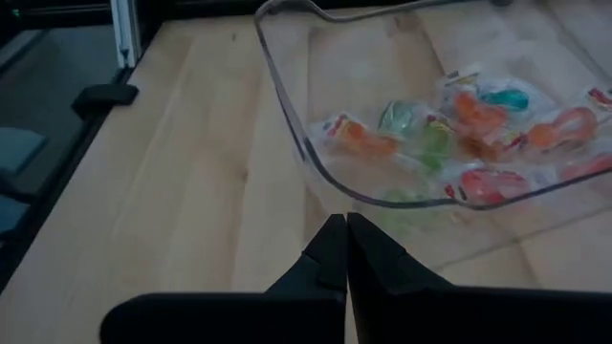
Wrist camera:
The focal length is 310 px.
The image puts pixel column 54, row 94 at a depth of 331 millimetres.
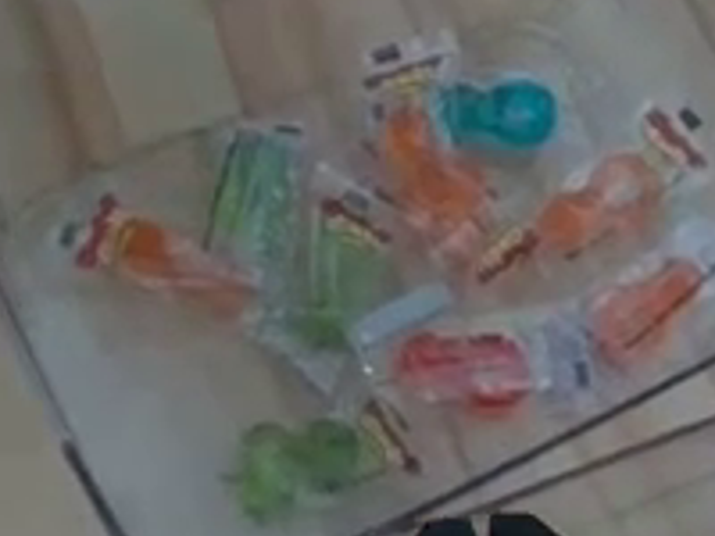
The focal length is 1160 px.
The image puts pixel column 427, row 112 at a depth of 423 millimetres.
